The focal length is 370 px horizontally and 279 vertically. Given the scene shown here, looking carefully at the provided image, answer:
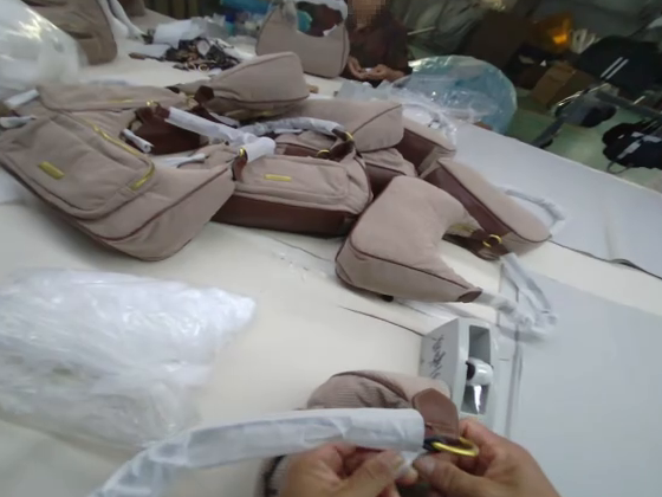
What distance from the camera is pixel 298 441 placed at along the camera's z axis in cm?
19.8

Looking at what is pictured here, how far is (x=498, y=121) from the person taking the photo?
3.023 meters

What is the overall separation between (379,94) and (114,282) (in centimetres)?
115.1

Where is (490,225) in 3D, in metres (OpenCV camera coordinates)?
(0.319, -0.060, 0.728)

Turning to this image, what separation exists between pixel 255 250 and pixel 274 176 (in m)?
0.165

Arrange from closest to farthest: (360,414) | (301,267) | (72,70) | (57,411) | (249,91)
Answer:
1. (360,414)
2. (57,411)
3. (301,267)
4. (249,91)
5. (72,70)

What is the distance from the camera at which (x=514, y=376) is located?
539 millimetres

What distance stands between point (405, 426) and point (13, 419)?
389 millimetres

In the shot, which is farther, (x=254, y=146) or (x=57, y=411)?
(x=254, y=146)

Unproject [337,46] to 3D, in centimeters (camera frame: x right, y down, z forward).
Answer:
(2.8, -93.1, 132.0)

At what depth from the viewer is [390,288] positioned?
1.832ft

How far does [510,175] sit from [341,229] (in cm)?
75.7

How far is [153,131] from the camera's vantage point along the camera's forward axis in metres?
0.697

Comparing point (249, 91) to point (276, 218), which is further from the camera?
point (249, 91)

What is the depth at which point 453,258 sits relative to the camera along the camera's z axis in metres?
0.735

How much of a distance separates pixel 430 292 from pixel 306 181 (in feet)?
1.014

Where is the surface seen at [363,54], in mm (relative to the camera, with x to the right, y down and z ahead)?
(139, -1062, 1561)

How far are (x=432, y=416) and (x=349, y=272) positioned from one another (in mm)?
340

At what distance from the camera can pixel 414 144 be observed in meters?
0.920

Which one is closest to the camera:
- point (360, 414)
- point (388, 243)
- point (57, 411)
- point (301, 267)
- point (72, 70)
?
point (360, 414)

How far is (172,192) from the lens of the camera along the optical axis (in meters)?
0.498

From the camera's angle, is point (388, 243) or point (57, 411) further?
point (388, 243)

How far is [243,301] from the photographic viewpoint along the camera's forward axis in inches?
19.70
